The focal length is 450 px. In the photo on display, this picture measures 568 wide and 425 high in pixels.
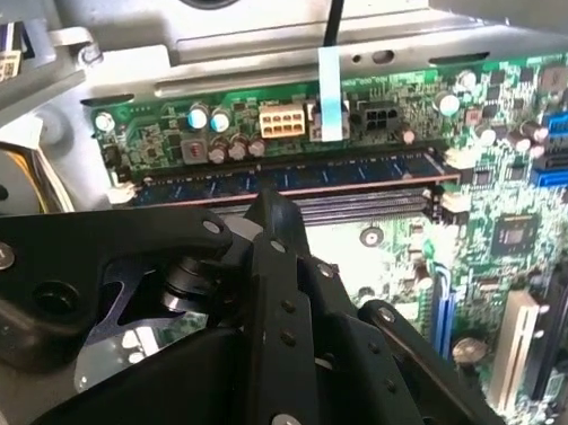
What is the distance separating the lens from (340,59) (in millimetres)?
196

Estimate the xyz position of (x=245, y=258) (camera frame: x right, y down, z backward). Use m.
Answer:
(-0.010, 0.012, -0.113)

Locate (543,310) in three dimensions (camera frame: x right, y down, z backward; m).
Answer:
(0.136, 0.052, -0.239)

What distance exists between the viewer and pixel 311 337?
0.278ft

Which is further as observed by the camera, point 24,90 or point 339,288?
point 24,90

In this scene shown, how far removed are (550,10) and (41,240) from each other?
0.395ft

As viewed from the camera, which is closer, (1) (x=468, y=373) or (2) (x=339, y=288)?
(2) (x=339, y=288)

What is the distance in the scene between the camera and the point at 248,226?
0.13 meters

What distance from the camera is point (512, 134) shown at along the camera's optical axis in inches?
7.95

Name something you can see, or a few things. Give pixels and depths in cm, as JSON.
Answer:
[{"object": "ram", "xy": [350, 175], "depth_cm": 18.5}]

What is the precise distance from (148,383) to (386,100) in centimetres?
16.2

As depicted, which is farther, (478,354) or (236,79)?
(478,354)

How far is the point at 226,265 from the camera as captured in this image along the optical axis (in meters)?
0.11

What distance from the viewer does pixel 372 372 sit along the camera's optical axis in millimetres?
82

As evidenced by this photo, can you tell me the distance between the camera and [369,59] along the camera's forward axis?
0.20 metres

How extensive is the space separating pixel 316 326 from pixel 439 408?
31 mm

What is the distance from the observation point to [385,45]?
0.640ft

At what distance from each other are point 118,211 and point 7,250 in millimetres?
29
